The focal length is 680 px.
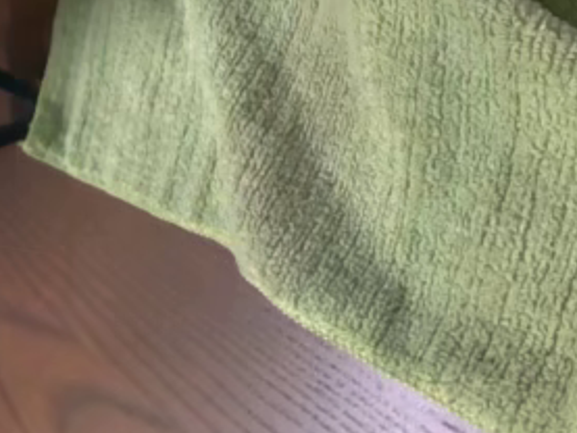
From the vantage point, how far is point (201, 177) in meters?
0.278

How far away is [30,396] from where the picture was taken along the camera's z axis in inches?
14.68

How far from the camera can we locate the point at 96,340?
1.091 ft

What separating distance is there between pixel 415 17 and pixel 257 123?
78 millimetres

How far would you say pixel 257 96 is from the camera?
256 millimetres

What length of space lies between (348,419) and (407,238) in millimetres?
67

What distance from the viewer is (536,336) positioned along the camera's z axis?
7.75 inches

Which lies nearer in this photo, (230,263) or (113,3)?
(230,263)

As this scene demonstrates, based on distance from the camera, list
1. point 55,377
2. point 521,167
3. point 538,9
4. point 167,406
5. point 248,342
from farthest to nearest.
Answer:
1. point 55,377
2. point 167,406
3. point 248,342
4. point 521,167
5. point 538,9

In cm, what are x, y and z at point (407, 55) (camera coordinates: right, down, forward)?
(3.6, -4.9, 20.4)

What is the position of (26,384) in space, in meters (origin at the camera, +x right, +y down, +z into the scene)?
(-0.146, 0.093, 0.376)

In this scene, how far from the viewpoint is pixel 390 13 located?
0.203 meters

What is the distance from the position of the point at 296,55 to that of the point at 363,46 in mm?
43

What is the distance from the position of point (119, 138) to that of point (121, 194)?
27mm

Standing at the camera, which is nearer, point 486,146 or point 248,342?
point 486,146

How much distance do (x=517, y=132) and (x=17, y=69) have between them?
30.0 cm

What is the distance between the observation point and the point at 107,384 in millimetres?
327

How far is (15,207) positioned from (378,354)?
0.255m

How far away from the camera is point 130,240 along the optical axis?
1.038 feet

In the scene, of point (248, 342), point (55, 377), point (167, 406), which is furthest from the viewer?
point (55, 377)

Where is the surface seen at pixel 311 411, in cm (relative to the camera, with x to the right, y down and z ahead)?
(0.8, 6.9, 25.0)

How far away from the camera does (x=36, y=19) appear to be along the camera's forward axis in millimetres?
370

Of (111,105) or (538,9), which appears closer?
(538,9)
